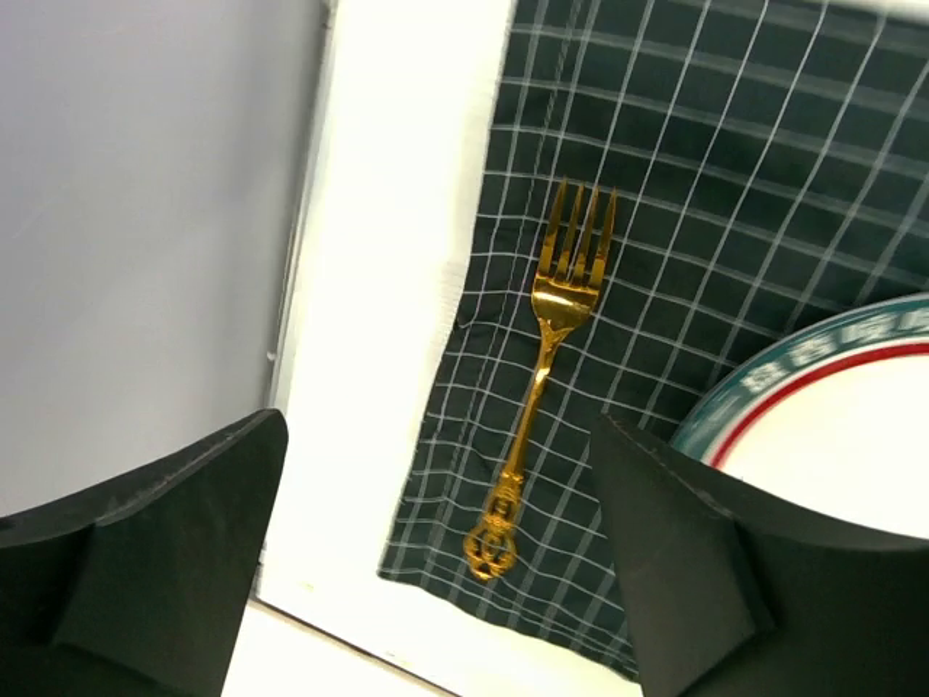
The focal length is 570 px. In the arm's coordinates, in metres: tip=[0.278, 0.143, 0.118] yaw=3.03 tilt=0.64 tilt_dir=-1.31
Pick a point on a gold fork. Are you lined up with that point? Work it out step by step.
Gold fork: pixel (531, 401)
Where the gripper would land if lowered vertically: (508, 331)
Offset right in the picture ≈ 0.011 m
Offset up in the picture ≈ -0.031 m
Picture right, in the arm's axes = (cos(yaw), sin(yaw)) = (cos(3.03), sin(3.03)) = (-0.994, 0.111)
Picture up, in the arm's axes = (-sin(yaw), cos(yaw)) = (-0.111, -0.994)
Move = offset right × picture right + offset up × picture up = 0.011 × (-0.994, 0.111) + (-0.031) × (-0.111, -0.994) = (-0.007, 0.032) m
Goal = tip + move = (0.278, 0.143) + (-0.007, 0.032) = (0.271, 0.175) m
Length of the move = √((-0.007)² + 0.032²) = 0.033 m
Lined up (within 0.02 m)? 0.033 ≥ 0.02, so no
